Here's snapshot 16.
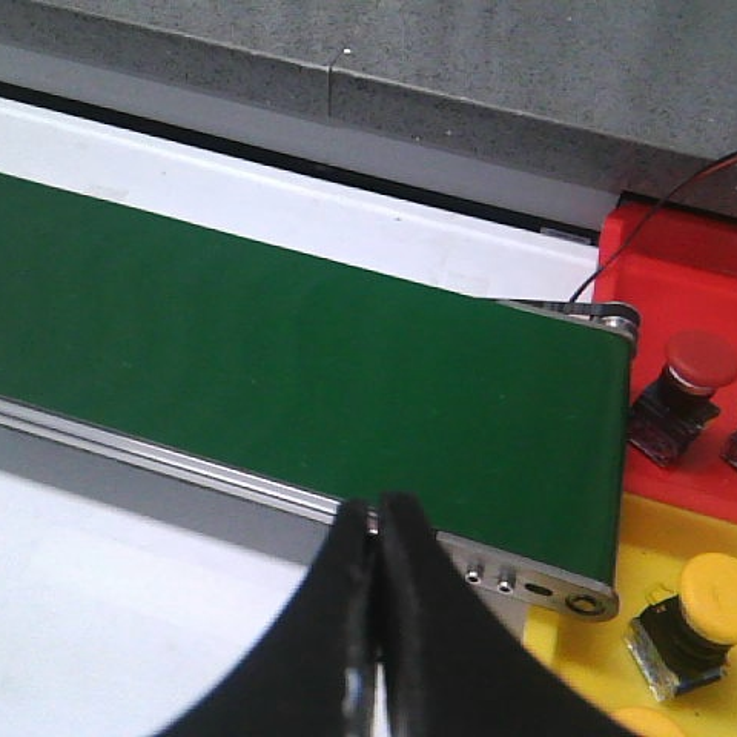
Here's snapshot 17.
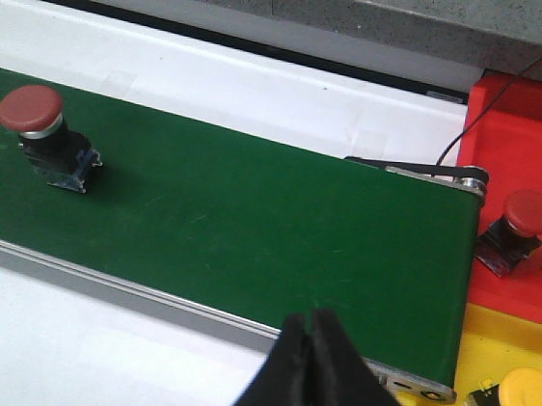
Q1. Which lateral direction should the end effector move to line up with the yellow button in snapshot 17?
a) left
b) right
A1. b)

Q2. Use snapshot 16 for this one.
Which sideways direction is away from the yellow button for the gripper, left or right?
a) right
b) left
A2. b)

